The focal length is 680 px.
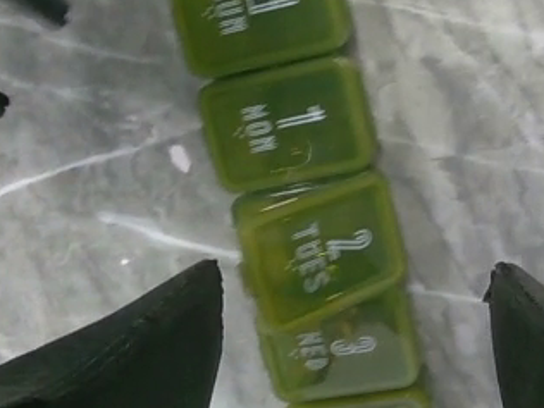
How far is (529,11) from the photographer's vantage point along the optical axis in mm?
166

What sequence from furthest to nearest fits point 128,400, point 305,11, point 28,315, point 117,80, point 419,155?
point 28,315, point 117,80, point 419,155, point 305,11, point 128,400

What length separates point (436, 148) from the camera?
0.181 m

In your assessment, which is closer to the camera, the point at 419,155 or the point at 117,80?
the point at 419,155

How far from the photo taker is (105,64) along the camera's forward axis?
0.667 ft

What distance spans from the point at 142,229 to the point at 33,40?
63 millimetres

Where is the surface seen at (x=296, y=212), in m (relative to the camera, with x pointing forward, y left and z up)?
(0.159, -0.006, -0.002)

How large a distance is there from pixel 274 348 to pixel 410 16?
9.5 centimetres

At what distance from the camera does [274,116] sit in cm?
16.7

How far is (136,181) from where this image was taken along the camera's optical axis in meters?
0.209

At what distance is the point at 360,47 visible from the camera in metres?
0.181

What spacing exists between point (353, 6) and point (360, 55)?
1.3 cm

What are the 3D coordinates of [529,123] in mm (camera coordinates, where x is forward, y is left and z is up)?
(172, -68, 22)

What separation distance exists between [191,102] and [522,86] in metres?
0.092

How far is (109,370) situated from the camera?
9.2 cm

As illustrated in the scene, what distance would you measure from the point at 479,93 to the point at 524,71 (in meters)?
0.013

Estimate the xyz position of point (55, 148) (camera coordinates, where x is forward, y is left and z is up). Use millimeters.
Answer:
(214, 64, 17)

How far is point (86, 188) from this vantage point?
214 millimetres

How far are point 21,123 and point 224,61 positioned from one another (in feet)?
0.261

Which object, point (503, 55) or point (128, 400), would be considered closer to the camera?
point (128, 400)

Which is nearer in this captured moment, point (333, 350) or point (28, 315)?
point (333, 350)

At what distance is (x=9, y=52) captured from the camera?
211 millimetres

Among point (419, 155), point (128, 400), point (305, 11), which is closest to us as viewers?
point (128, 400)
